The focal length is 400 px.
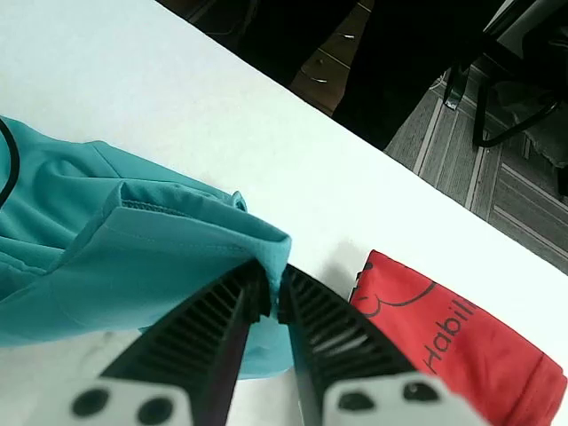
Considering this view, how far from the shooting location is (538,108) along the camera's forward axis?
1.638m

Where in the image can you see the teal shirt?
[134,257]

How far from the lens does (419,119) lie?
1526 mm

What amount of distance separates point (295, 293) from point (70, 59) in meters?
0.359

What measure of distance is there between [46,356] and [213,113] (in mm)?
245

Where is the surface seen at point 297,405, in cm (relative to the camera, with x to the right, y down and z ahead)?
(0.4, 14.5, 30.4)

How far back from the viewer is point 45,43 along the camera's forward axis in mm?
364

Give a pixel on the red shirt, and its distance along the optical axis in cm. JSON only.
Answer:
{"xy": [453, 347], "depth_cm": 30.9}

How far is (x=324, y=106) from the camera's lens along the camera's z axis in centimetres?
122.2

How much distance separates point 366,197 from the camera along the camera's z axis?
1.340ft

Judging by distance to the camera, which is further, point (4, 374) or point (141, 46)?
point (141, 46)

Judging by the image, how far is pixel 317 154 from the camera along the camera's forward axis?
1.348ft

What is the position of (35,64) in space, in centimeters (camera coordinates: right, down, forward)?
(-22.7, -13.1, 35.2)

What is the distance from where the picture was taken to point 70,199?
30.2cm

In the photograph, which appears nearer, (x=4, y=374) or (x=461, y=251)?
(x=4, y=374)

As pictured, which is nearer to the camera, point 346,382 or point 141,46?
point 346,382

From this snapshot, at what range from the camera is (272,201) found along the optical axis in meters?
0.371

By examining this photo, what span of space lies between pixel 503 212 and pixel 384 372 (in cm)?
157.2

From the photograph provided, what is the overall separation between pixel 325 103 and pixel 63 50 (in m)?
0.934
